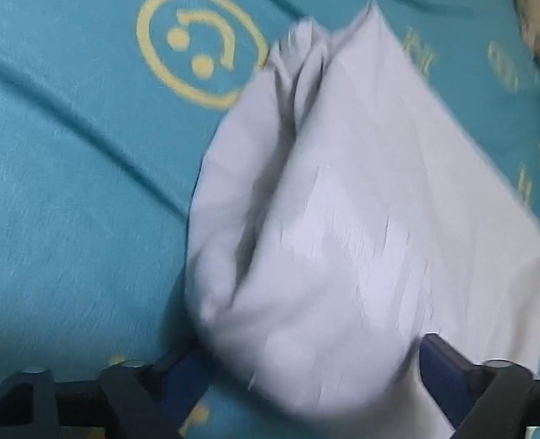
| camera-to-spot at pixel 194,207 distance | 18.9 cm |
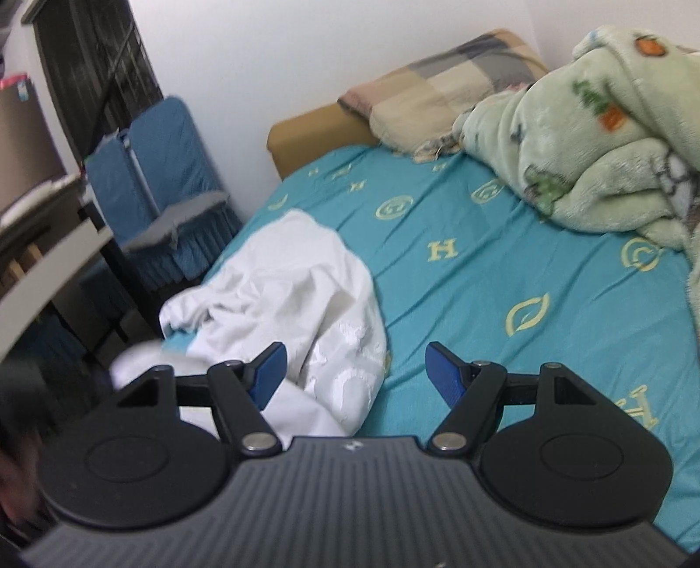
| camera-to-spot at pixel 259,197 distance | 139.1 cm |
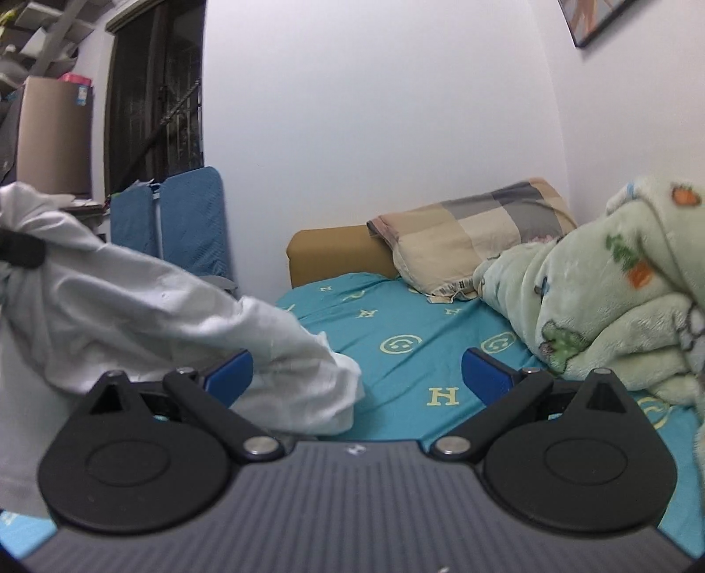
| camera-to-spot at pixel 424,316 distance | 71.7 cm |
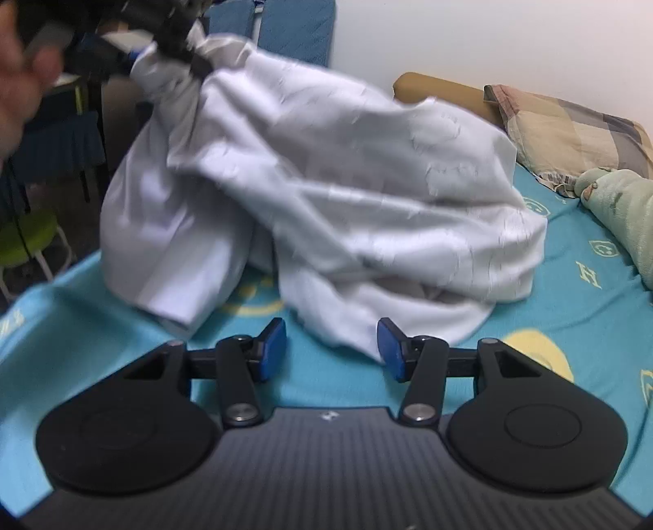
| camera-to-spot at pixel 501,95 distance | 73.6 cm |
